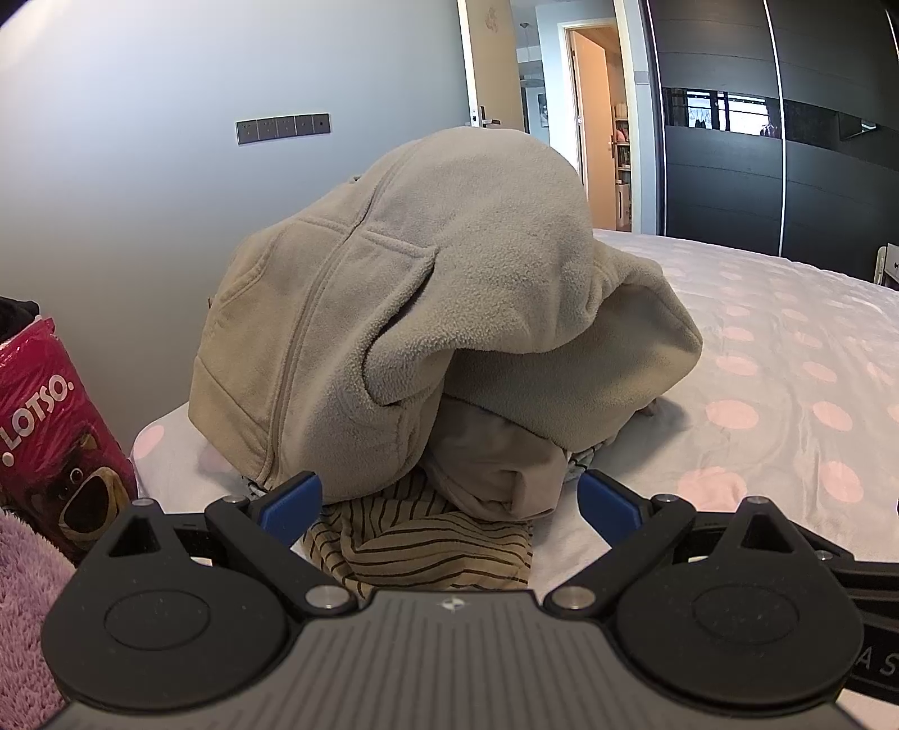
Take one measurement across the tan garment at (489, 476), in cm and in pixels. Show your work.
True size ≈ 7.2 cm
Opposite edges: (473, 516), (512, 422)
Size in pixels = √((512 - 473)² + (516 - 422)²) = 102 px
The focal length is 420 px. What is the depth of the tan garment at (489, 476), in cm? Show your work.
Depth = focal length × true size / size in pixels = 420 × 7.2 / 102 = 29.6 cm
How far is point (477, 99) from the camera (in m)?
1.738
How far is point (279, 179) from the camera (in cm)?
128.4
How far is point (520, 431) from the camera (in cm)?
29.0
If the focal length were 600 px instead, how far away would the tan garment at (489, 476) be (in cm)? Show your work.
Depth = focal length × true size / size in pixels = 600 × 7.2 / 102 = 42.4 cm
